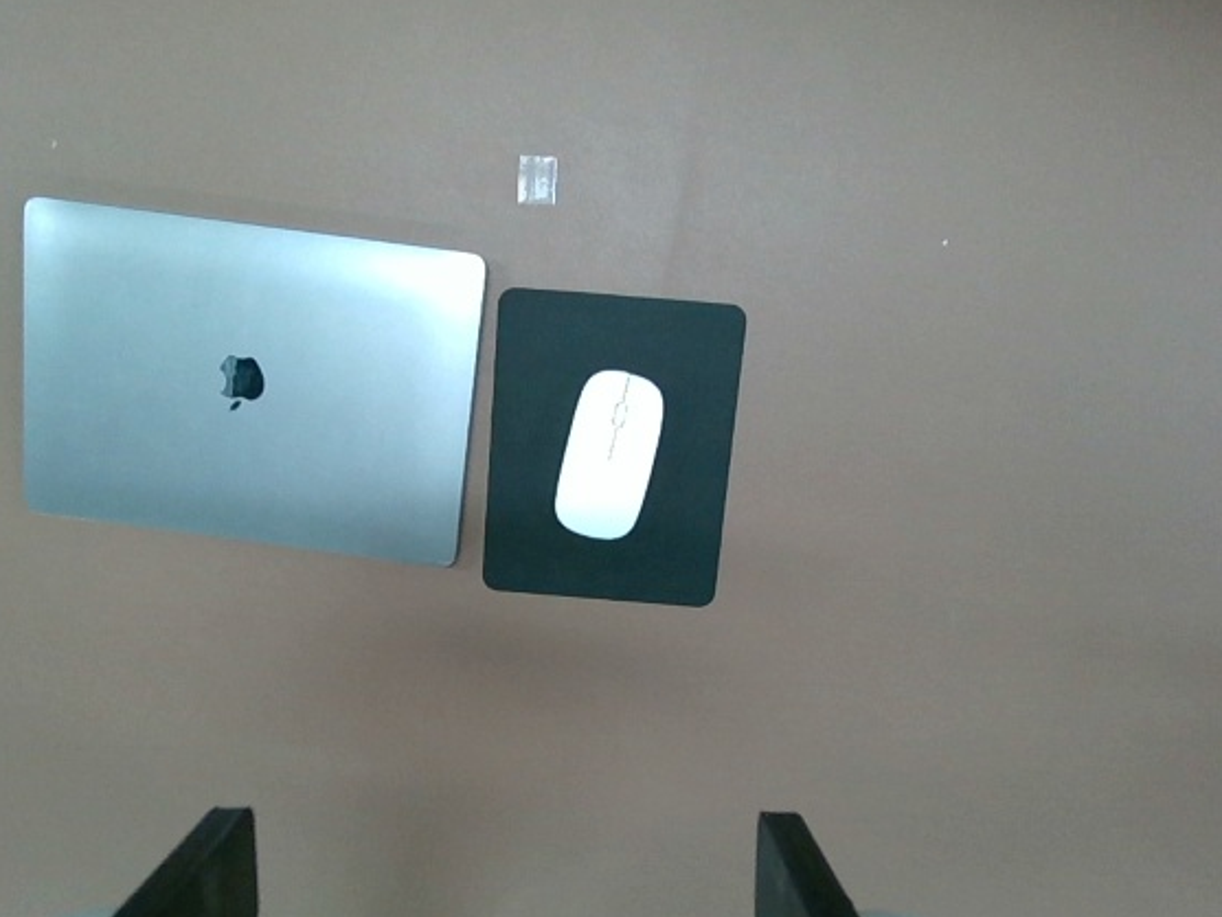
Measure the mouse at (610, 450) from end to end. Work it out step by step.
True size ≈ 11.3 cm
Edges: (589, 535), (629, 374)
Size in pixels = √((629 - 589)² + (535 - 374)²) = 166 px
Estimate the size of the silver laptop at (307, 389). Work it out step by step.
True size ≈ 30.4 cm
Edges: (26, 353), (469, 411)
Size in pixels = √((469 - 26)² + (411 - 353)²) = 447 px
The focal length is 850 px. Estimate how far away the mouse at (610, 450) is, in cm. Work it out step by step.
Distance = focal length × true size / size in pixels = 850 × 11.3 / 166 = 57.9 cm
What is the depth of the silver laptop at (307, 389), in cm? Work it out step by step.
Distance = focal length × true size / size in pixels = 850 × 30.4 / 447 = 57.8 cm
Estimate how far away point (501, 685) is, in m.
0.614
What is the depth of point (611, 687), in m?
0.612
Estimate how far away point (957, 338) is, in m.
0.555
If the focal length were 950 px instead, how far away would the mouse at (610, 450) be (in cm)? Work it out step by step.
Distance = focal length × true size / size in pixels = 950 × 11.3 / 166 = 64.7 cm
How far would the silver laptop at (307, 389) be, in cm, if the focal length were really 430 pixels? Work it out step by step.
Distance = focal length × true size / size in pixels = 430 × 30.4 / 447 = 29.2 cm
